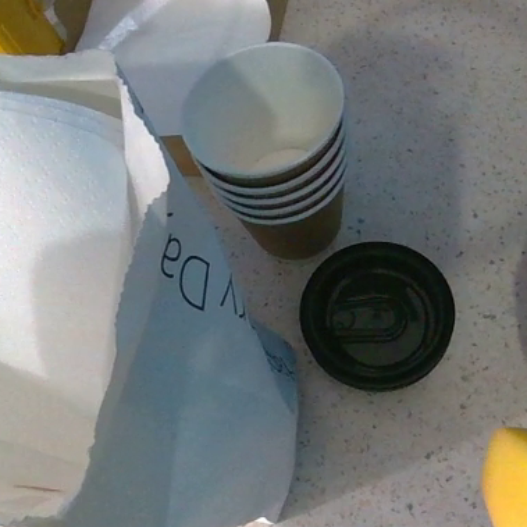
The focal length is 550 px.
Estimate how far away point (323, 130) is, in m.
0.326
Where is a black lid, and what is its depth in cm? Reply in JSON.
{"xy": [377, 302], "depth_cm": 34.2}
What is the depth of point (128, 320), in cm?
13.1
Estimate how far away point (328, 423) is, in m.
0.346
